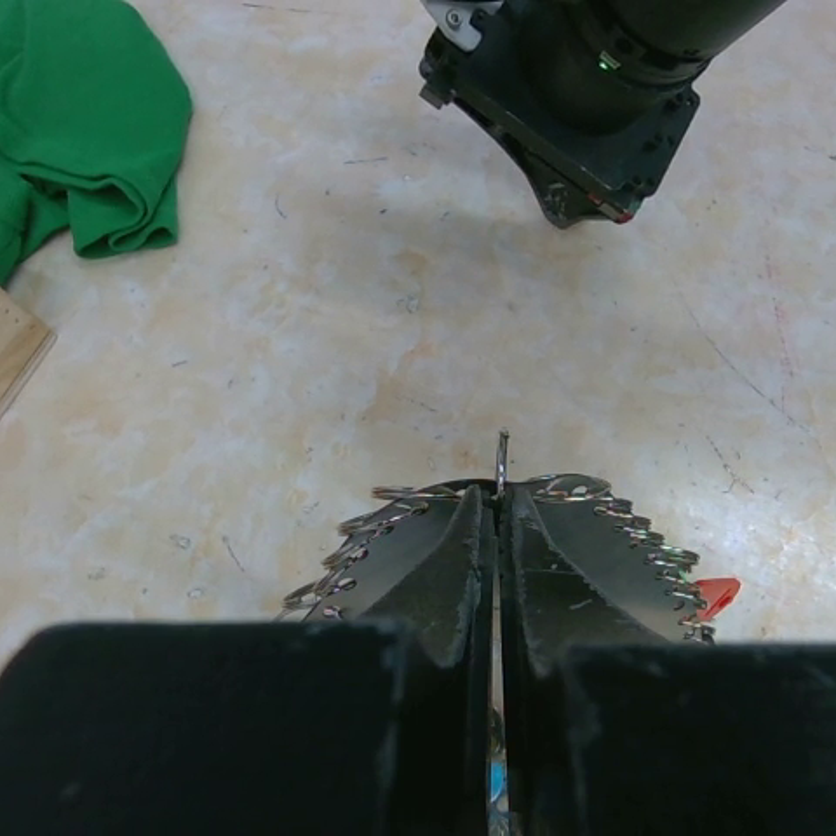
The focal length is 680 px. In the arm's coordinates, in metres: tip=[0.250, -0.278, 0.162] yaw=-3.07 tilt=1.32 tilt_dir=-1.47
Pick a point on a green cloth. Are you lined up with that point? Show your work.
Green cloth: at (60, 103)
Where the gripper would land if lowered vertically: (538, 619)
Error right in the picture ~ -0.259 m
Error up in the picture ~ 0.274 m
Picture right, in the arm's axes = (cos(yaw), sin(yaw)) = (cos(-3.07), sin(-3.07)) = (-0.997, -0.072)
Picture up, in the arm's axes = (-sin(yaw), cos(yaw)) = (0.072, -0.997)
Move = error right * picture right + error up * picture up = -0.259 * (-0.997, -0.072) + 0.274 * (0.072, -0.997) = (0.278, -0.255) m
Target = tip + move = (0.250, -0.278) + (0.278, -0.255) = (0.528, -0.533) m
Length of the move = sqrt(0.278**2 + (-0.255)**2) = 0.377 m
Lined up (within 0.02 m)? 0.377 >= 0.02, so no
